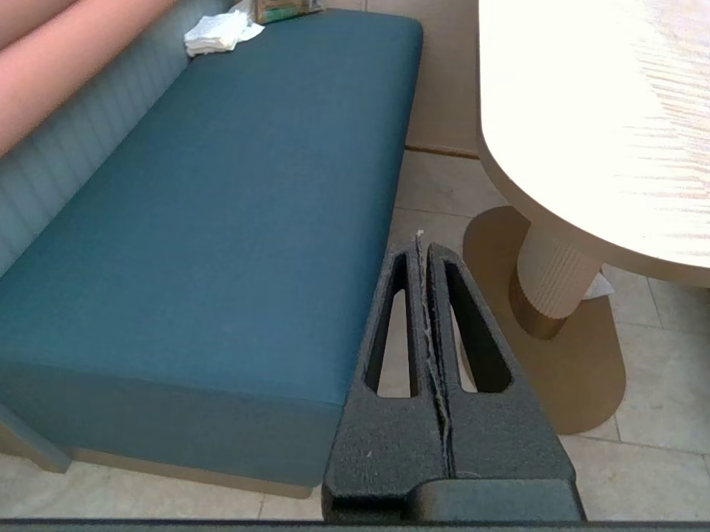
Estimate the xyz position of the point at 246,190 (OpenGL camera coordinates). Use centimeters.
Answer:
(-18.1, 12.8, -82.2)

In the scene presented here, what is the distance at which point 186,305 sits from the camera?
2.165ft

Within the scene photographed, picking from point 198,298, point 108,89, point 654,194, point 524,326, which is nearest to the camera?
point 654,194

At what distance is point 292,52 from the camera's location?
3.841 ft

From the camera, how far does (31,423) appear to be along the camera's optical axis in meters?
0.81

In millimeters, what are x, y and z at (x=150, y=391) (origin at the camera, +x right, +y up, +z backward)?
(-257, -159, -616)

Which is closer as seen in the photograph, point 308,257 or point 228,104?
point 308,257

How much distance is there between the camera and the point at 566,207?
0.36 meters

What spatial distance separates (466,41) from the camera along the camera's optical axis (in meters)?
1.44

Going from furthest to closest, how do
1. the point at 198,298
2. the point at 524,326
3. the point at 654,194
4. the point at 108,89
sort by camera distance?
the point at 524,326, the point at 108,89, the point at 198,298, the point at 654,194

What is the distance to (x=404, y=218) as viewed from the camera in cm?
151.2

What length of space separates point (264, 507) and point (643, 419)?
0.87 meters

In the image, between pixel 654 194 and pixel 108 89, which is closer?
pixel 654 194

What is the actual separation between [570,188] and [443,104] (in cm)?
134.4

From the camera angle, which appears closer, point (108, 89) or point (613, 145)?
point (613, 145)

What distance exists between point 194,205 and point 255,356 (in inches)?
12.31

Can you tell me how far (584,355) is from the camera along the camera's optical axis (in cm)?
116.2

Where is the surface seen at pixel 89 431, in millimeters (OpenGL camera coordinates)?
(-430, -269, -793)

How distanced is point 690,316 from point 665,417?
0.34 metres

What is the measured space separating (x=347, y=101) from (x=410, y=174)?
67.3 centimetres

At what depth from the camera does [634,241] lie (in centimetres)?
34.1

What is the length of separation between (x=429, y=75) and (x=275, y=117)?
77.7cm

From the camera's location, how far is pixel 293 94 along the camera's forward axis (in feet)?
3.39
